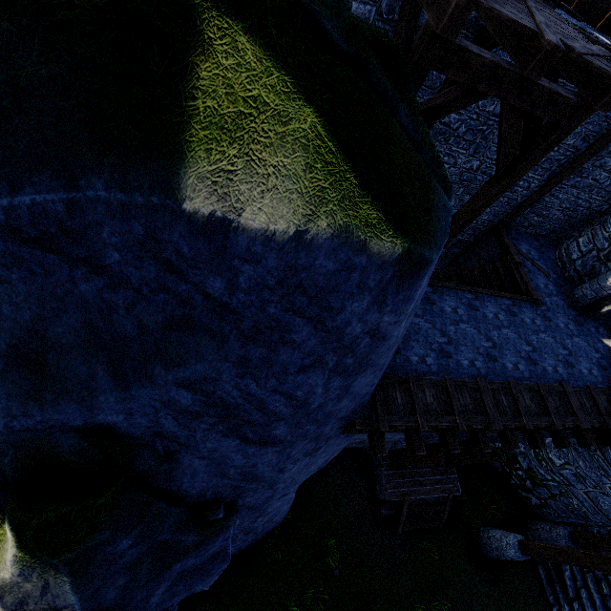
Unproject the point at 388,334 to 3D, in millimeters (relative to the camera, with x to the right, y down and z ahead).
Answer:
(1168, 412, 4320)

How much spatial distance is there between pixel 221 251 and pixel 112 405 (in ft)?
8.44

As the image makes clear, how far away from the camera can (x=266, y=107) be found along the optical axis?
266cm

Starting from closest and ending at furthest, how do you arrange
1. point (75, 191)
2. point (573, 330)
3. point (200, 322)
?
point (75, 191) < point (200, 322) < point (573, 330)

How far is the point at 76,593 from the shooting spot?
14.4ft

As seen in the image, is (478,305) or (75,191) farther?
(478,305)

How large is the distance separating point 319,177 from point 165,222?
1.46 meters

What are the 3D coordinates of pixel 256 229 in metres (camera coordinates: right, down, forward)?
(-0.45, -0.69, 2.78)

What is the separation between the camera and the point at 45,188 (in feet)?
8.29

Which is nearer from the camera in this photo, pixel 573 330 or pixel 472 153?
pixel 472 153

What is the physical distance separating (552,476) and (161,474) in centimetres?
1348

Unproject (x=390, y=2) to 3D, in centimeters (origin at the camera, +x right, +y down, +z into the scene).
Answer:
(121, -429, 432)

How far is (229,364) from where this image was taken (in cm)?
377

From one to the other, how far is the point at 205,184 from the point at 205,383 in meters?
2.41

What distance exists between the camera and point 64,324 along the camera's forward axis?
3.29 meters

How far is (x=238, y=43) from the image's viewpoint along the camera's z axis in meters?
2.60

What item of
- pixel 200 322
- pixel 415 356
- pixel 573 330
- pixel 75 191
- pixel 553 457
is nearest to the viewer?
pixel 75 191

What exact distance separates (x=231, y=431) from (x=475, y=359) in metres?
6.31

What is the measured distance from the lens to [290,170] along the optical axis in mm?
2734

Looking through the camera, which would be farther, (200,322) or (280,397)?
(280,397)

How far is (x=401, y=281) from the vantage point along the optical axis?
11.6ft

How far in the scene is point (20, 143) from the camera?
97.2 inches

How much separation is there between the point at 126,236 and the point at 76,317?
1.18m
